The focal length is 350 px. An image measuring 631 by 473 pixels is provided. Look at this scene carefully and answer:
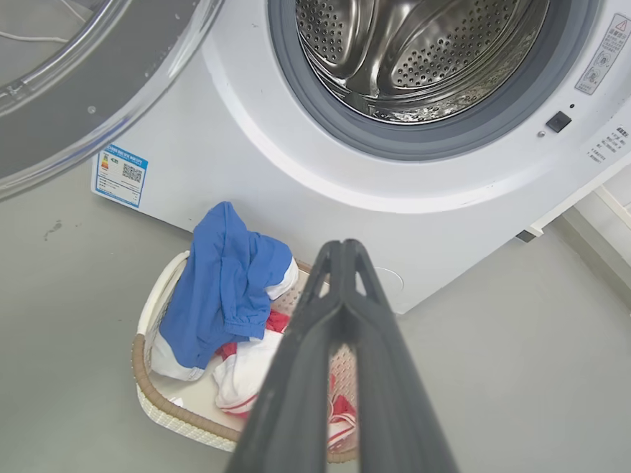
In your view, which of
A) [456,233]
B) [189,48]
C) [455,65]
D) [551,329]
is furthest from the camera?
[551,329]

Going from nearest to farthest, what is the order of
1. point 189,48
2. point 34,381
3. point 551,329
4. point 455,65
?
point 189,48, point 34,381, point 455,65, point 551,329

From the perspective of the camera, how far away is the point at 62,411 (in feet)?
1.42

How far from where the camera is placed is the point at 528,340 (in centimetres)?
93.0

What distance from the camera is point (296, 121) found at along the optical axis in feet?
1.52

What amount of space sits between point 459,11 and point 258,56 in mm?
498

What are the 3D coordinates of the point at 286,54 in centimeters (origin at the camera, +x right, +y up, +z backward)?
(-3.4, 21.1, -40.7)

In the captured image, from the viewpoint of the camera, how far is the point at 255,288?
1.578 ft

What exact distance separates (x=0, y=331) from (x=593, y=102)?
768mm

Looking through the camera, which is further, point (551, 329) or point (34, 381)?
point (551, 329)

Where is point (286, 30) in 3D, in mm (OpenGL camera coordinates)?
(-32, 229, -390)

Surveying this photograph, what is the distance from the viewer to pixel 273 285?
481 millimetres

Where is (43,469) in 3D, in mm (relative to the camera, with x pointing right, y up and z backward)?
(-293, -252, -395)

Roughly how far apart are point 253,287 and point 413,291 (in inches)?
12.71

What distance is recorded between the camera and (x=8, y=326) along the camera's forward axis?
1.503 ft

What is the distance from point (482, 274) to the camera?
101.8cm

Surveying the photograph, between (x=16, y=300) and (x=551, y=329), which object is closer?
(x=16, y=300)

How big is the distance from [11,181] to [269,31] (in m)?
0.29

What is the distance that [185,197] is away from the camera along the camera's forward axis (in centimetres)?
56.1

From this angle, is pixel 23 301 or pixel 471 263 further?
pixel 471 263

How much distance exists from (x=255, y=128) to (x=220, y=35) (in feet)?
0.38

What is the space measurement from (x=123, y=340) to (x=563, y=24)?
65.4 centimetres

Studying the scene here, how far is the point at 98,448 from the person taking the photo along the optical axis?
0.43 metres
